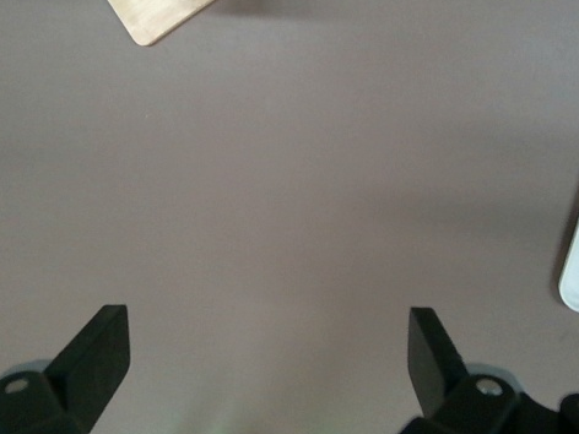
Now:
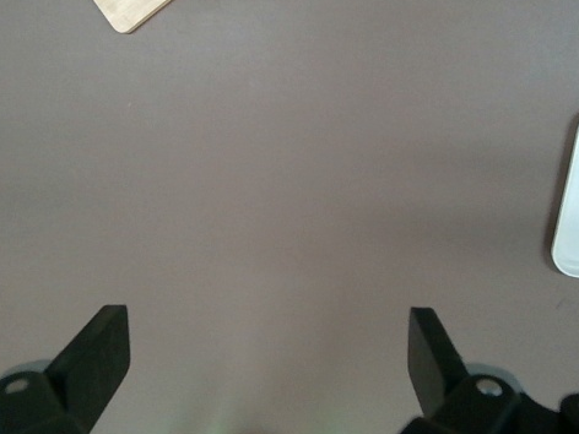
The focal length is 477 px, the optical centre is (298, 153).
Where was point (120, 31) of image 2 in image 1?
[140, 43]
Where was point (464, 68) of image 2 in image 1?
[483, 99]
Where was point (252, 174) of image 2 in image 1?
[265, 192]
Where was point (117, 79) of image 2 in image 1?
[135, 90]
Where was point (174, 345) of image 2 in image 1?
[181, 352]
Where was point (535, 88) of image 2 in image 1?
[554, 123]
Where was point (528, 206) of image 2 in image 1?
[538, 239]
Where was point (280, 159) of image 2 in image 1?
[293, 179]
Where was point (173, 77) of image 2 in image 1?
[191, 92]
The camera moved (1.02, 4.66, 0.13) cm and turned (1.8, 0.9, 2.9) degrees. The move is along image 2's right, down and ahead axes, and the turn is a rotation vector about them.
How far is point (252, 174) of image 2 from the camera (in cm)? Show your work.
Same point in image 1: (265, 192)
Lens distortion: small
With the camera's turn undone = (265, 192) rotated by (-1.8, -0.9, -2.9) degrees = (260, 209)
Parallax in y = 209 - 174 = 35 px
Pixels from centre = 209 - 153 = 56 px
Depth = (focal length · move down - pixels from centre · move ahead) / parallax = (477 · 4.66 - 56 · 0.13) / 35 = (2222.82 - 7.28) / 35 = 2215.54 / 35 = 63.3 cm
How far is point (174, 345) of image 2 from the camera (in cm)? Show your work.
Same point in image 1: (181, 352)
Lens distortion: small
With the camera's turn undone = (181, 352) rotated by (-1.8, -0.9, -2.9) degrees = (182, 377)
Parallax in y = 377 - 345 = 32 px
Pixels from centre = 377 - 153 = 224 px
Depth = (focal length · move down - pixels from centre · move ahead) / parallax = (477 · 4.66 - 224 · 0.13) / 32 = (2222.82 - 29.12) / 32 = 2193.7 / 32 = 68.6 cm
